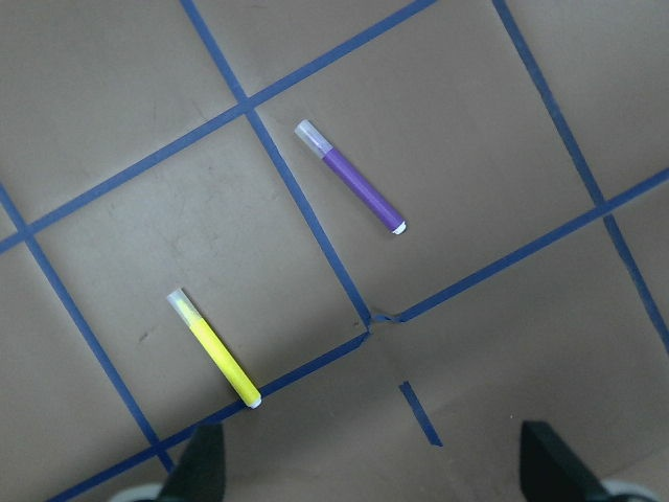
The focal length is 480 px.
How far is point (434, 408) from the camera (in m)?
0.463
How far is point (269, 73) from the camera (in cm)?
43.4
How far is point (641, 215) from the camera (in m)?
0.444
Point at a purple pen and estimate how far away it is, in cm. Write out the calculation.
Position in the image: (307, 133)
Edge pixels: (299, 124), (403, 231)
Size in the image = √((403 − 299)² + (231 − 124)²) = 149 px
Physical size ≈ 13.4 cm
Distance = focal length × physical size / size in the image = 480 × 13.4 / 149 = 43.2 cm
